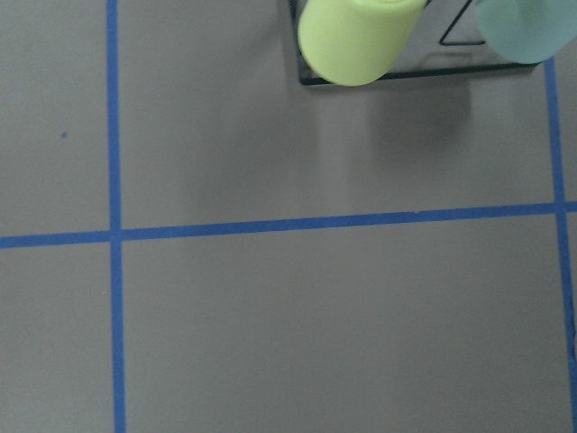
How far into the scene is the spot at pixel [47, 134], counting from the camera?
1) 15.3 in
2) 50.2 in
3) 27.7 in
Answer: 1)
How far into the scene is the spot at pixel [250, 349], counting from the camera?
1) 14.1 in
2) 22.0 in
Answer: 1)
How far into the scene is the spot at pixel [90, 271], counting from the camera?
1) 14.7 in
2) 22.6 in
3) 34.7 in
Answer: 1)
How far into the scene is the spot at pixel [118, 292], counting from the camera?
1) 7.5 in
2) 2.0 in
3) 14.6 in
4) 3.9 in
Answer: 3)
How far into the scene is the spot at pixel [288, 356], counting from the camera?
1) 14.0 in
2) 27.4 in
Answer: 1)
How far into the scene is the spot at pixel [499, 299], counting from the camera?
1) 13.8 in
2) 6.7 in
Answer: 1)
